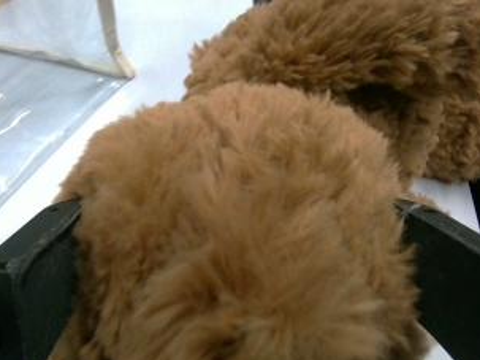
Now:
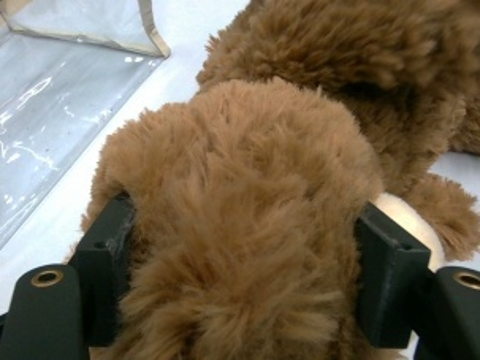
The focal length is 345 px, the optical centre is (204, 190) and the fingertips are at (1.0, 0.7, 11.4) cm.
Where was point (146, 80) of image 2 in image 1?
[107, 101]
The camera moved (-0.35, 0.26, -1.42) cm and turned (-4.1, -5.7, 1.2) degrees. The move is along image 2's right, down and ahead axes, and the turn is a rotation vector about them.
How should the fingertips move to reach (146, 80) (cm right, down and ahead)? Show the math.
Match in image 1: (107, 101)
Lens distortion: small
With the camera's turn undone = (107, 101) rotated by (4.1, 5.7, -1.2) degrees = (139, 78)
Disparity in x = 139 - 146 = -7 px, too small to triangulate
Depth by eye ~ 31.4 cm
Right of the camera = (x - centre x) * depth / focal length = (146 - 204) * 31.4 / 345 = -5.3 cm
Down from the camera = (y - centre y) * depth / focal length = (80 - 190) * 31.4 / 345 = -10.0 cm
From the fingertips = (right, down, depth) - fingertips = (-5.3, -10.0, 31.4) - (1.0, 0.7, 11.4) = (-6.3, -10.7, 20.0) cm
Between the fingers? no
